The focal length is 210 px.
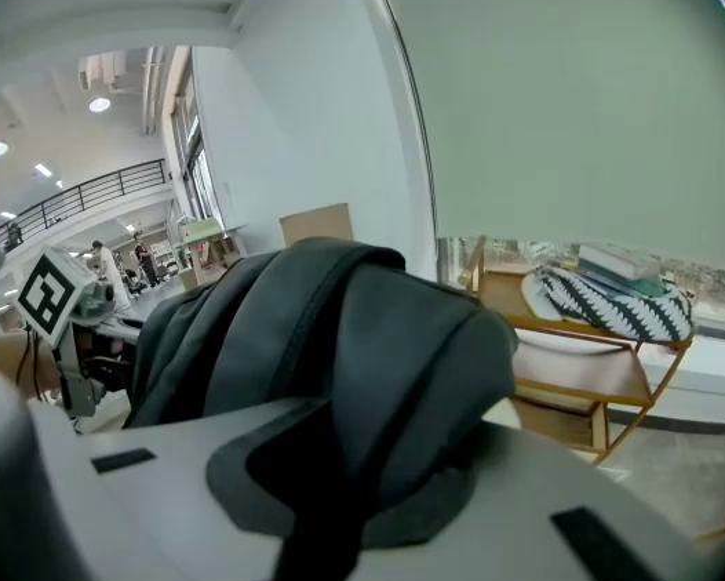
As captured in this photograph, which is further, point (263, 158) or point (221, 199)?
point (221, 199)

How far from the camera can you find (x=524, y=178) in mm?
670

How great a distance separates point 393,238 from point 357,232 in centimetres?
21.6

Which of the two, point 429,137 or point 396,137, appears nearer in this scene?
point 396,137

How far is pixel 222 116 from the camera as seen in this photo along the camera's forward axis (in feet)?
4.558

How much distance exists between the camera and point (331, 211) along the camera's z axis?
3.576 ft

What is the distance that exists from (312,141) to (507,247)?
1176mm

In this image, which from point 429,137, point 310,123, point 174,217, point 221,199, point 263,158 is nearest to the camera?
point 429,137

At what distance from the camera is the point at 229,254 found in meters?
2.020

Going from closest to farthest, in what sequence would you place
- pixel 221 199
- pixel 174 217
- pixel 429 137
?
1. pixel 429 137
2. pixel 221 199
3. pixel 174 217

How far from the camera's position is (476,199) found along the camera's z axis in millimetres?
830

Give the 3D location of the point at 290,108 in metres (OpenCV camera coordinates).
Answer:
(-0.401, -1.075, 0.948)

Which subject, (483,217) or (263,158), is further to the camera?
(263,158)

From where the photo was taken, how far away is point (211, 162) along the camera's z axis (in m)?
1.889

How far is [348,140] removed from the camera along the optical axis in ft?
2.818

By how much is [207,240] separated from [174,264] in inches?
225.12

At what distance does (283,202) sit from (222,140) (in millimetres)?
1239

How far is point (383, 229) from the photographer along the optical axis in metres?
0.964

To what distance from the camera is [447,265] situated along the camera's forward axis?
1126mm

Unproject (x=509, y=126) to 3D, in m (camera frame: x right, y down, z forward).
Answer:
(0.590, -0.637, 0.608)

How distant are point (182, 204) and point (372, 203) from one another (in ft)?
20.035

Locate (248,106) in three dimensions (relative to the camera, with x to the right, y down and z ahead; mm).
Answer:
(-829, -1406, 1137)

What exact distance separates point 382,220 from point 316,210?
43.3 cm
